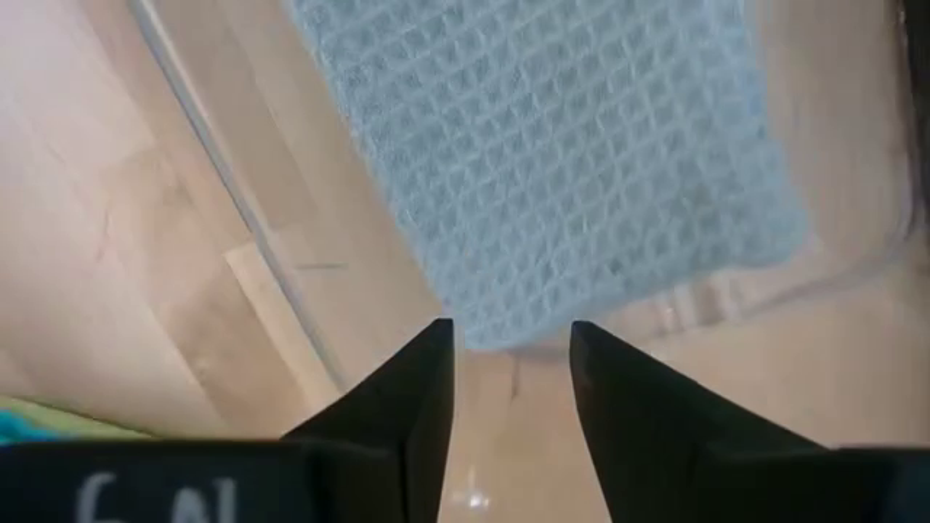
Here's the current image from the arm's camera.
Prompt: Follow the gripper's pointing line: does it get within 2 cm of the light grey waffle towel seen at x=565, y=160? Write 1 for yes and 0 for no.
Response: 0

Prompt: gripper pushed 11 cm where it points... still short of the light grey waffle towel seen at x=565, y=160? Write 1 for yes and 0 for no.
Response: 0

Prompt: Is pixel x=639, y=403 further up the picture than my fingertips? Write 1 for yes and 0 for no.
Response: 0

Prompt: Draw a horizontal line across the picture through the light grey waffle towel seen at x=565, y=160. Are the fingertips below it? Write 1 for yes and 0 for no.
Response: 1

